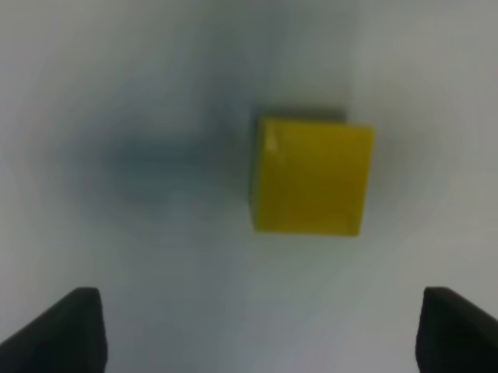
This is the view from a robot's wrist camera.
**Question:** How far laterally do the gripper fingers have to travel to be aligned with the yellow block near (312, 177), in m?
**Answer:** right: 0.018

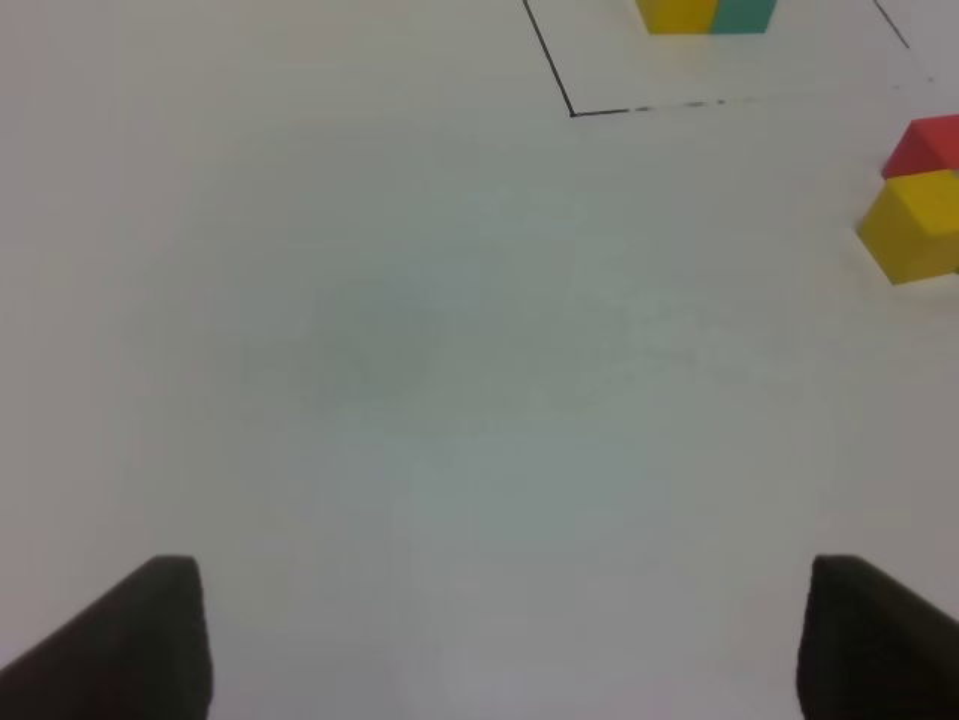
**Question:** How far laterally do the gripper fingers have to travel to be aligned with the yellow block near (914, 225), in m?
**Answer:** right: 0.201

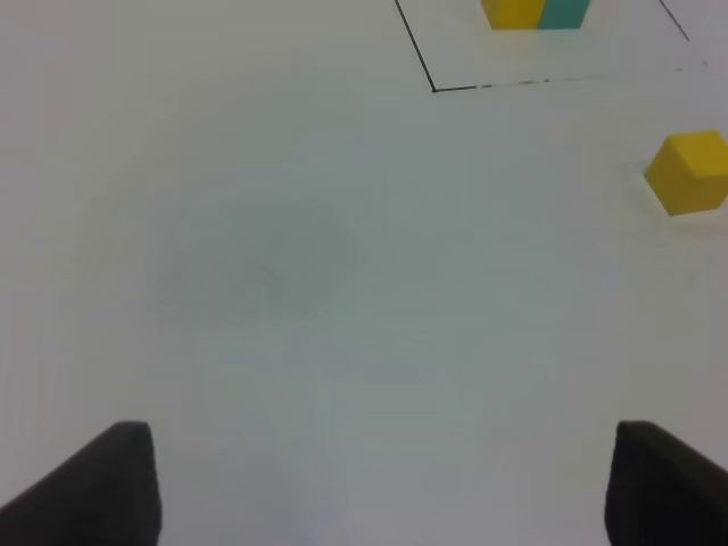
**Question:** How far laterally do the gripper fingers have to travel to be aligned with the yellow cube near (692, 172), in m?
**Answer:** right: 0.200

